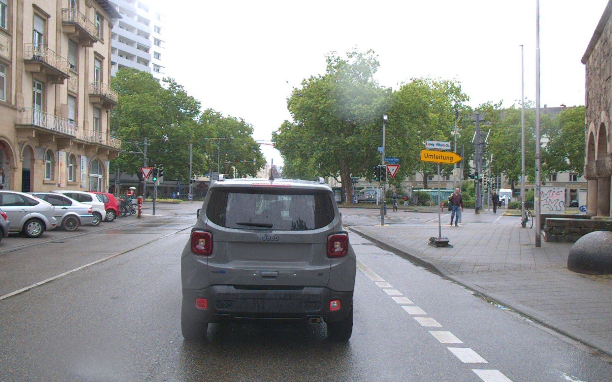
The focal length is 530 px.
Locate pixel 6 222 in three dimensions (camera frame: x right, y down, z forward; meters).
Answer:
(-8.66, 0.86, 15.44)

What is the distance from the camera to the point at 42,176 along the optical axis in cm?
3184

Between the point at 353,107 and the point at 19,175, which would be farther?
the point at 353,107

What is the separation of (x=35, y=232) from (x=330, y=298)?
53.1 ft

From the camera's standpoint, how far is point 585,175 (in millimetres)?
21328

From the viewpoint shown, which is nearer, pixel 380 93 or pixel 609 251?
pixel 609 251

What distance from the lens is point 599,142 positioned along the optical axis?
18226 millimetres

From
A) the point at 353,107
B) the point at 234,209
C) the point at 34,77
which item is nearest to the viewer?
the point at 234,209

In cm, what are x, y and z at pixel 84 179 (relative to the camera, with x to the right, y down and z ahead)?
(-1611, -79, 3880)

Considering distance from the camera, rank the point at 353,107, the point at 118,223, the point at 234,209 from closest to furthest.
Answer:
1. the point at 234,209
2. the point at 118,223
3. the point at 353,107

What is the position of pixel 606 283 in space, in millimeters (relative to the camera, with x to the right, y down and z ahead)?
(5143, 1517, 9111)

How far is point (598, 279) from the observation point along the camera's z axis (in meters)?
9.59

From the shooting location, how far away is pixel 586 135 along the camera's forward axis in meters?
21.3

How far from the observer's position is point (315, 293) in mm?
4953

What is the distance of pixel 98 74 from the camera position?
42.4 metres

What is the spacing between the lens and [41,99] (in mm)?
32306

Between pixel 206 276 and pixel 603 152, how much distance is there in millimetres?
17508

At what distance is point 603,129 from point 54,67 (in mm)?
30754

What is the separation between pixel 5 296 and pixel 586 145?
2074 cm

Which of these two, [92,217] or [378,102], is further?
[378,102]

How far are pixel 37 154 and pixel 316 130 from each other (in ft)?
146

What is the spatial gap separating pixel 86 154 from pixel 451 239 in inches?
1193

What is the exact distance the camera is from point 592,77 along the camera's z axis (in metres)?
19.8
